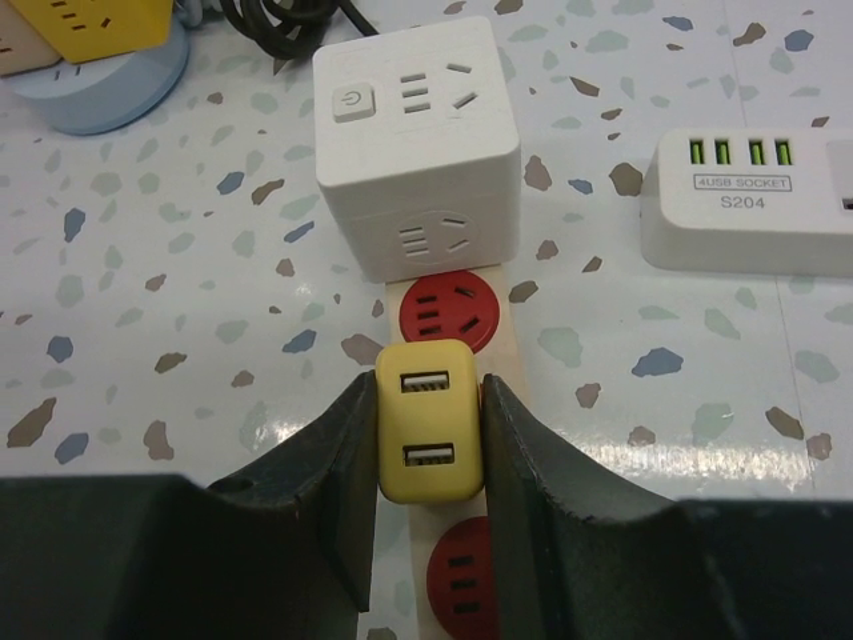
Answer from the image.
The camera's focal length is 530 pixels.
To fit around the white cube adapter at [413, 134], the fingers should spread 5cm.
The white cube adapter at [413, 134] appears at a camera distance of 14cm.
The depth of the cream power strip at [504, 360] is 18cm.
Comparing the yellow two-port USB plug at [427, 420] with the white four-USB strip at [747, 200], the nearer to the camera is the yellow two-port USB plug.
